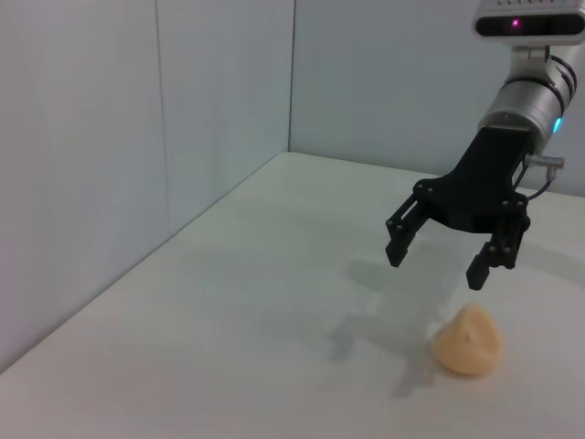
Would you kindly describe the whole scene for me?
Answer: A robot arm with a dark two-fingered gripper reaches down over a smooth, pale work surface. Below it lies a single rounded, peach-coloured object with a raised top, and the arm casts soft shadows nearby. Plain light grey panels enclose the area at the left and back.
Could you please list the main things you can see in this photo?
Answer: Robot gripper, rounded peach-coloured object, white surface, pale panels.
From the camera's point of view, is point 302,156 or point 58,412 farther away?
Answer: Point 302,156.
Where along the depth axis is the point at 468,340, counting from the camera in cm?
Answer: About 49.8 centimetres.
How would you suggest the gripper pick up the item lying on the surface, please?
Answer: Lower the open fingers around its sides and close them gently, in case it is soft.
